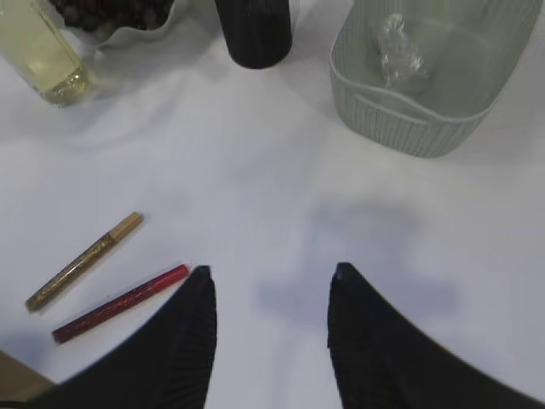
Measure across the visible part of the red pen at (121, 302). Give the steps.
True span ≈ 13.3 cm
Opposite edges: (54, 339), (187, 268)
Span in the image = √((187 − 54)² + (339 − 268)²) = 151 px
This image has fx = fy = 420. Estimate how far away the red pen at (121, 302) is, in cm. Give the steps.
Distance = focal length × true span ÷ span in the image = 420 × 13.3 ÷ 151 = 37.0 cm
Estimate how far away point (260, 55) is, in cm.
48.4
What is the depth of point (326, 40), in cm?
50.8
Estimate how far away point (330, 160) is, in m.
0.438
